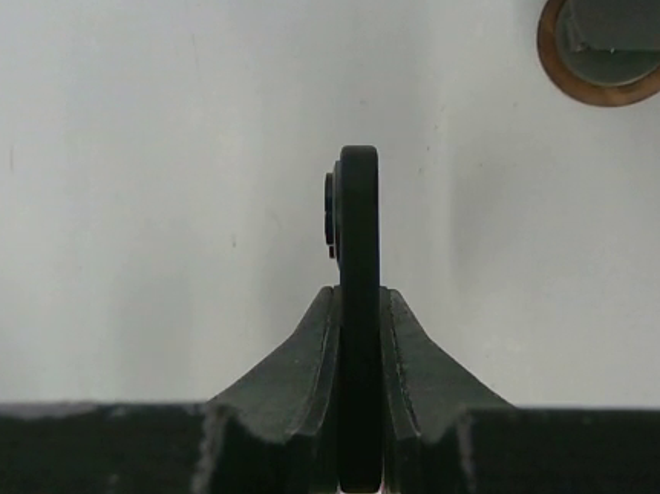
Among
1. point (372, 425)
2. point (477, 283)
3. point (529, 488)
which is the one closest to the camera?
point (529, 488)

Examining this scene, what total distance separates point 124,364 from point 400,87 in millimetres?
320

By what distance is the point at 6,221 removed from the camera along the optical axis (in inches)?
21.94

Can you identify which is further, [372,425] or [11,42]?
[11,42]

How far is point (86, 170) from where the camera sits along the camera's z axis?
0.523 m

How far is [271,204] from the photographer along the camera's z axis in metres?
0.459

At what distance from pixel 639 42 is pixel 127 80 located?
0.391 meters

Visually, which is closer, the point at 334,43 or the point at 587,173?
the point at 587,173

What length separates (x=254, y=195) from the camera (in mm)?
464

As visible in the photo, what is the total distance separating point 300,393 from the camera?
85 millimetres

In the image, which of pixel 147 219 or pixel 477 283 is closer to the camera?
pixel 477 283

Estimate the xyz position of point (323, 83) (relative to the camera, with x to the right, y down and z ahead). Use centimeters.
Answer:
(-0.4, -12.1, 44.1)

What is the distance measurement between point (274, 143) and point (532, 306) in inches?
8.74

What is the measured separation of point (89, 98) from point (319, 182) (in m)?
0.225

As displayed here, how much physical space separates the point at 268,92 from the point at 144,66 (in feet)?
0.385

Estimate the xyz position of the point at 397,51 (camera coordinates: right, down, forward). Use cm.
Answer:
(4.8, -13.9, 42.0)

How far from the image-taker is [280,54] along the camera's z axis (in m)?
0.453

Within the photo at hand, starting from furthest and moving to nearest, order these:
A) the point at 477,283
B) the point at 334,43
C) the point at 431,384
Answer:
the point at 334,43 → the point at 477,283 → the point at 431,384

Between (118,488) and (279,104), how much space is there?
439 millimetres

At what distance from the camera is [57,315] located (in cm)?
53.9

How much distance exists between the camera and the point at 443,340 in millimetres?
415

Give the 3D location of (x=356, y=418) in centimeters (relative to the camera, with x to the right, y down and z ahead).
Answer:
(0.5, 3.2, 11.3)

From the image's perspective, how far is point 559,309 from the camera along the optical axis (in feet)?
1.265
